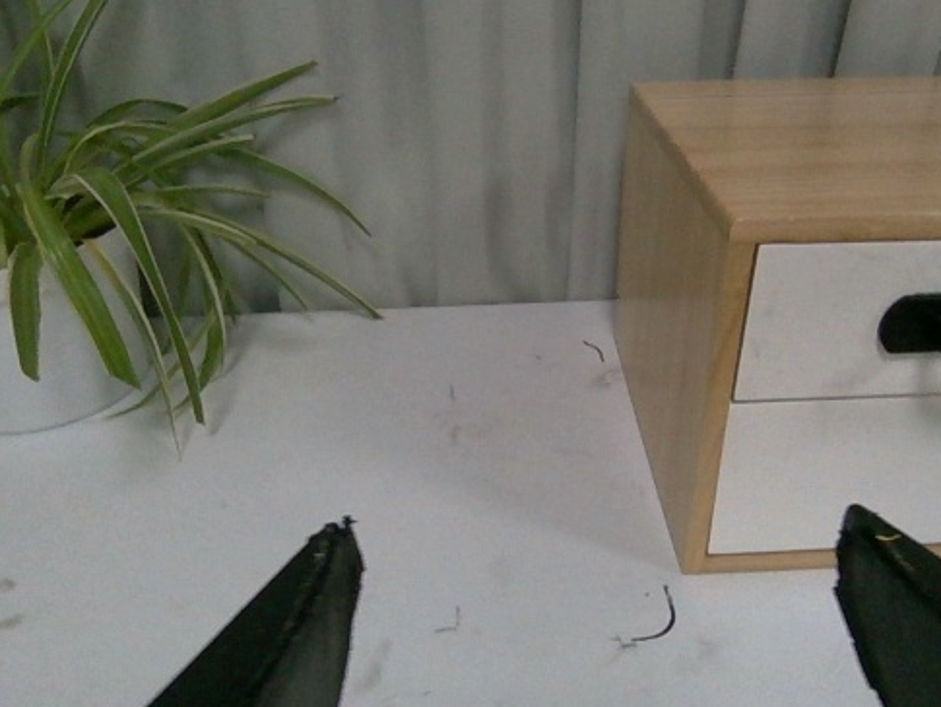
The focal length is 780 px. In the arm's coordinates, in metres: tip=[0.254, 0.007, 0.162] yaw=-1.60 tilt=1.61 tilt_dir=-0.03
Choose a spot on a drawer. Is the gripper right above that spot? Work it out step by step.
Drawer: pixel (821, 298)
Spot straight below the gripper: below the picture
Offset right in the picture: about 0.129 m
Offset up in the picture: about 0.223 m
Picture right, in the arm's axes = (cos(yaw), sin(yaw)) = (cos(-1.60), sin(-1.60)) = (-0.029, -1.000)
Picture up, in the arm's axes = (-sin(yaw), cos(yaw)) = (1.000, -0.029)
Move = offset right * picture right + offset up * picture up = 0.129 * (-0.029, -1.000) + 0.223 * (1.000, -0.029) = (0.219, -0.135) m
Goal = tip + move = (0.254, 0.007) + (0.219, -0.135) = (0.473, -0.128) m
Distance to move = sqrt(0.219^2 + (-0.135)^2) = 0.257 m
Lined up (within 0.02 m)? 0.257 >= 0.02, so no
